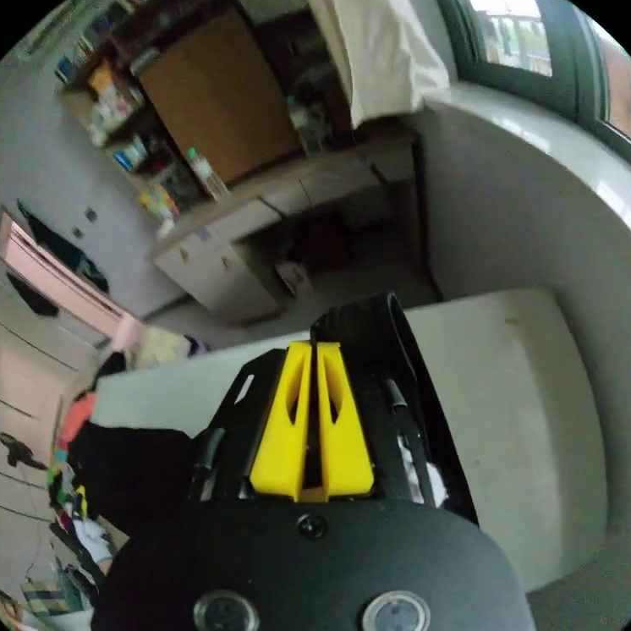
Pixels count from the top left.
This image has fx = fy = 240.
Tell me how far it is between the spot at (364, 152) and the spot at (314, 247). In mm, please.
approx. 860mm
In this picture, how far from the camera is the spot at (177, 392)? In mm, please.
approx. 437mm
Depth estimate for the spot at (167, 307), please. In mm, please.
approx. 2348mm
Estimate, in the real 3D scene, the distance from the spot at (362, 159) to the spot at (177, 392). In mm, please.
approx. 969mm
